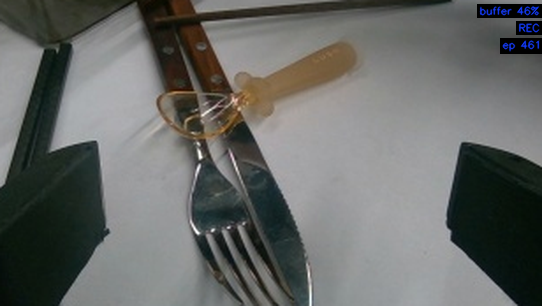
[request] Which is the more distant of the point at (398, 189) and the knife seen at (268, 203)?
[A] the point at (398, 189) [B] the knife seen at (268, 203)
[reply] [A] the point at (398, 189)
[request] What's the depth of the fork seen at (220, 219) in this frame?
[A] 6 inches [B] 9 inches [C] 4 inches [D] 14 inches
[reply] [A] 6 inches
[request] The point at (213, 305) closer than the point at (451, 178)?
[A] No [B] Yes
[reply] [B] Yes
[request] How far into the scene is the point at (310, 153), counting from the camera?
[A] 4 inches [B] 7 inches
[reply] [B] 7 inches
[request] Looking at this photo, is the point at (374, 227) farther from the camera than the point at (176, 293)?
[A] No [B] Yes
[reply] [B] Yes
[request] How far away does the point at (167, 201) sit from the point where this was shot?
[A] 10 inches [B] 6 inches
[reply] [B] 6 inches
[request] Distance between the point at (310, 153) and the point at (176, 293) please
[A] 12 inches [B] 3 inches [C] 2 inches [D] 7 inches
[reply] [B] 3 inches
